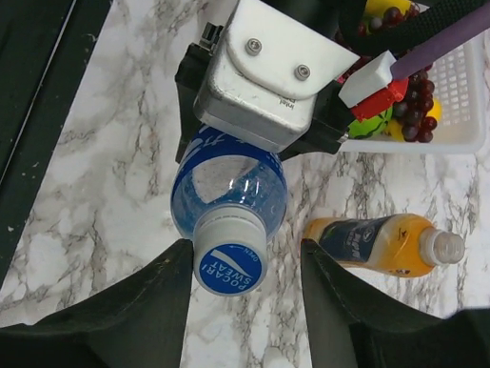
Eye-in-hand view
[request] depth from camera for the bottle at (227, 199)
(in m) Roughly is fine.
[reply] 0.17 meters
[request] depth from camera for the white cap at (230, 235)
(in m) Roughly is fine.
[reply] 0.14 meters
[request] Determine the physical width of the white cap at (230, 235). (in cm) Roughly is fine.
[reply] 3 centimeters
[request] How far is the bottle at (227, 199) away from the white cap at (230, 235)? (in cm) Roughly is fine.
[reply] 3 centimeters
